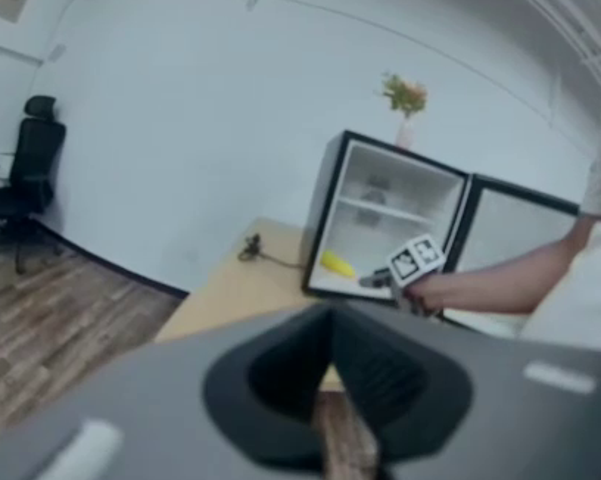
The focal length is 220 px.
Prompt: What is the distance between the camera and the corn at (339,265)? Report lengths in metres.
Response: Approximately 0.709 m.

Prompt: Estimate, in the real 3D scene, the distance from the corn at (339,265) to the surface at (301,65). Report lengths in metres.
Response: 1.132 m

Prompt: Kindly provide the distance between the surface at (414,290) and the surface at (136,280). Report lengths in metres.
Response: 1.823 m or so.

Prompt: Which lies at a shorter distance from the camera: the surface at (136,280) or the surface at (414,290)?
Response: The surface at (414,290) is nearer the lens.

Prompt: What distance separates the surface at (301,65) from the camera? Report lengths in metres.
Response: 1.029 m, roughly.

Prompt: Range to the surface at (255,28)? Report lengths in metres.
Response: The camera is 0.953 m from the surface at (255,28).

